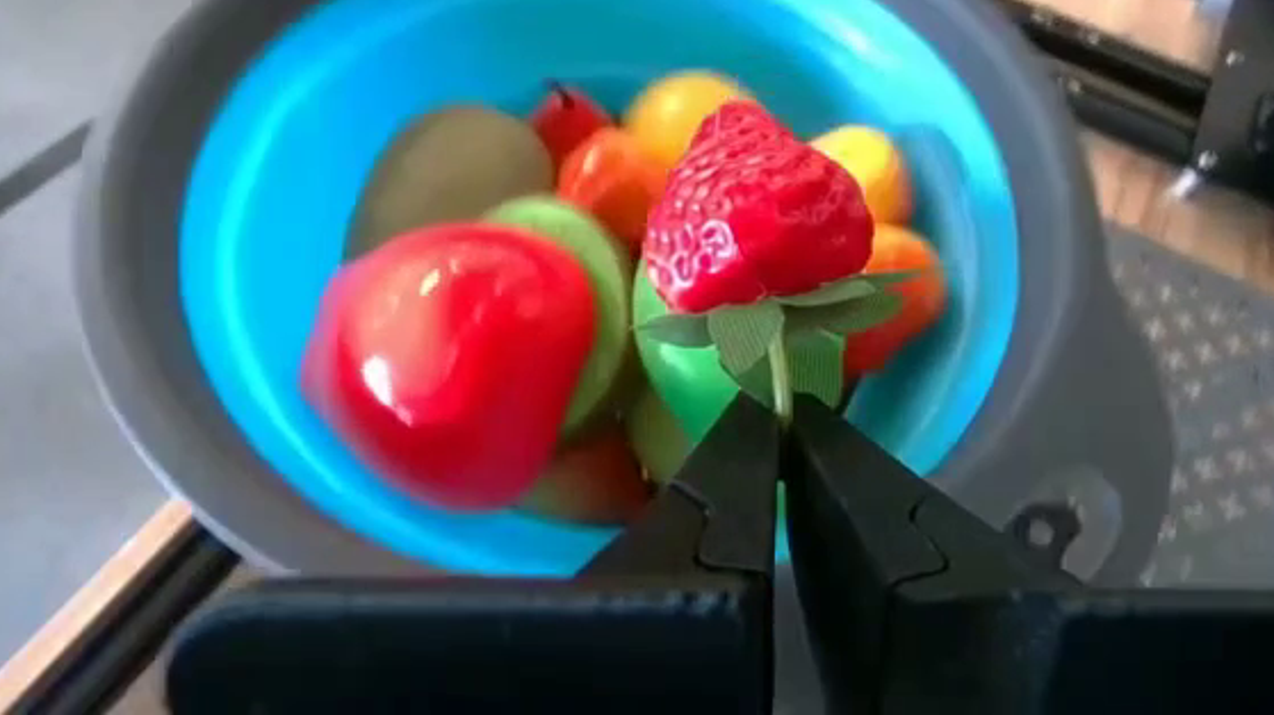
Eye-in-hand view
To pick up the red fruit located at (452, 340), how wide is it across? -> roughly 5.0 cm
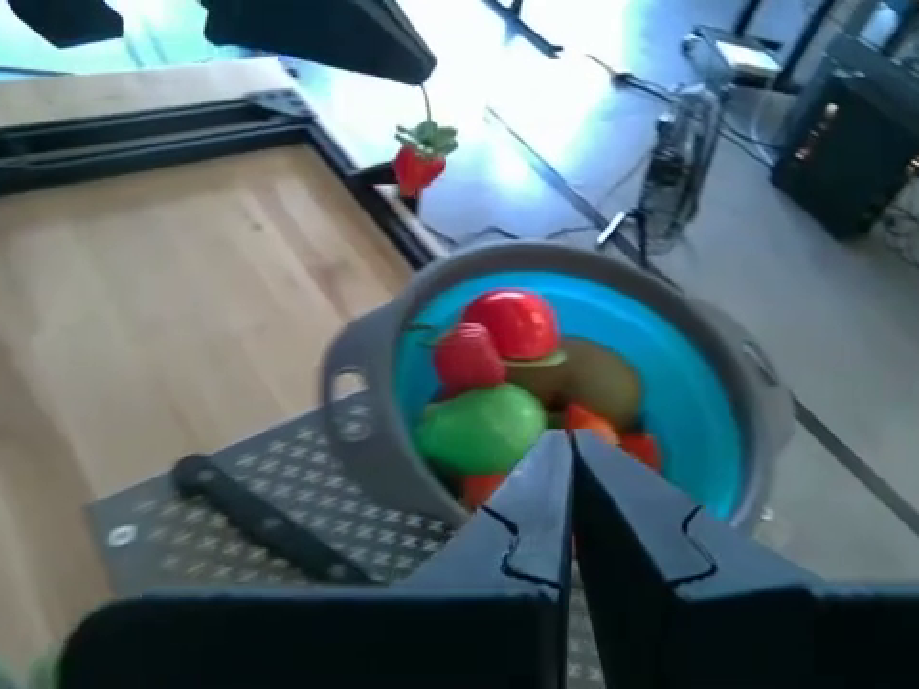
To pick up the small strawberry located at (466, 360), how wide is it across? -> roughly 2.8 cm
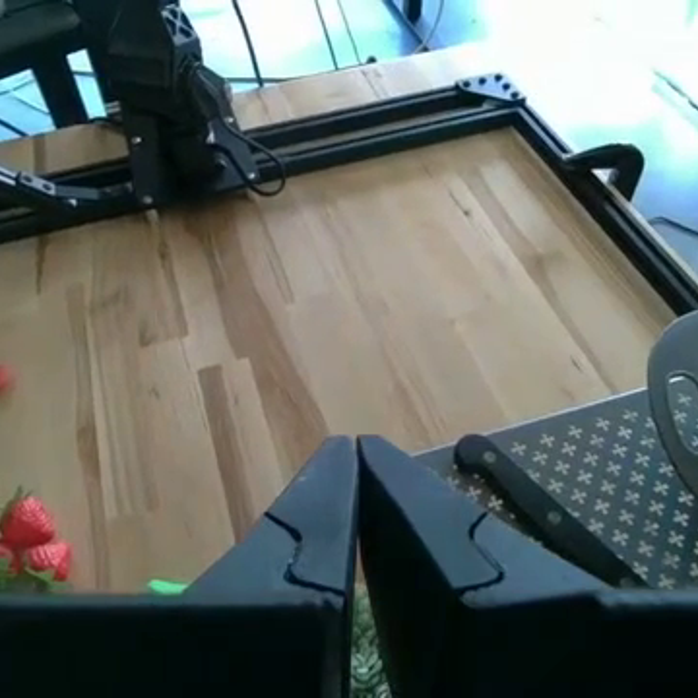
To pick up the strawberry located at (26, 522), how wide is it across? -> roughly 4.0 cm
